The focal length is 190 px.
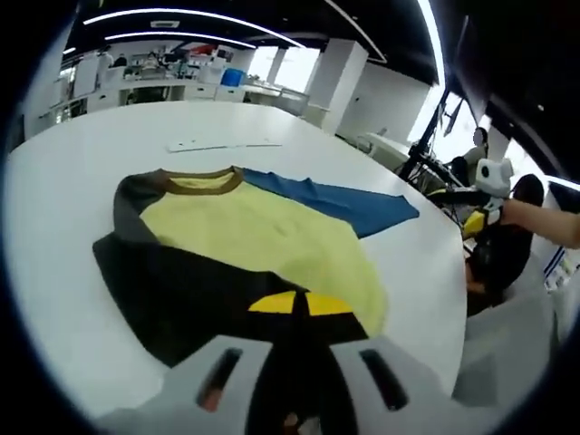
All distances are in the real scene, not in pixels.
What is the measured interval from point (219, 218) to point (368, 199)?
31.5cm

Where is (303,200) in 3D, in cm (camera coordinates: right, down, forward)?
(0.8, -2.0, 30.3)

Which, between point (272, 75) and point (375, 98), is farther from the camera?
point (272, 75)

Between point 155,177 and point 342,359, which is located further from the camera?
point 155,177

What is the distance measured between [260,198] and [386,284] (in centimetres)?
20.8

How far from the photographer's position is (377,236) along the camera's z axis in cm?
30.0

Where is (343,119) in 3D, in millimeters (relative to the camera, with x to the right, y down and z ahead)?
(1287, -2634, 4798)

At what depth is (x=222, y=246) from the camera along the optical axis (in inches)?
7.02

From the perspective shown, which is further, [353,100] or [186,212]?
[353,100]

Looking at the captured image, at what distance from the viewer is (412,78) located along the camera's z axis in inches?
127.99

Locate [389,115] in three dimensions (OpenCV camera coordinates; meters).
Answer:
(2.316, -2.476, 3.998)

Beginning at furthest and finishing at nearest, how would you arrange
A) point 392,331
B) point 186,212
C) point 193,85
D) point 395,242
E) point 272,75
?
point 272,75
point 193,85
point 395,242
point 186,212
point 392,331

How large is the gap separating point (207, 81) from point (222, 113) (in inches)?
72.87

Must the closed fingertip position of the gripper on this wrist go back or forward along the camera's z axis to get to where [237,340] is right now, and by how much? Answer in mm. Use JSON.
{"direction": "back", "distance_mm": 64}

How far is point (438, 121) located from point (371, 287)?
0.843 metres

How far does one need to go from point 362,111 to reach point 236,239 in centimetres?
534.0

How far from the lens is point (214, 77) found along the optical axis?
1.751m

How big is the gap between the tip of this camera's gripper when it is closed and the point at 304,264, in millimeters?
63

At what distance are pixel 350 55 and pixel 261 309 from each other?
15.618ft

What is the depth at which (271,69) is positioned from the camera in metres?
5.299

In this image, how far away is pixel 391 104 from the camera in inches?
151.87

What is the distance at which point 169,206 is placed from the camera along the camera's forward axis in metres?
0.191

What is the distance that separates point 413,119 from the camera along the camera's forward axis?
11.943 feet

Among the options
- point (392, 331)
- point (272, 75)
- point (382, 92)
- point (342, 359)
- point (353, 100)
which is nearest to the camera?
point (342, 359)

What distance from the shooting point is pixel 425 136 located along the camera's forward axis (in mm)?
748

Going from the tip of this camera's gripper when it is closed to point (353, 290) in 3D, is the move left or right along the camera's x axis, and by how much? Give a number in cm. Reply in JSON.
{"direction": "right", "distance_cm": 5.2}

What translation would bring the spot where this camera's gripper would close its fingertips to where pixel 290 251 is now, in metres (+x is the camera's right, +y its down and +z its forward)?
(-0.006, -0.010, 0.077)
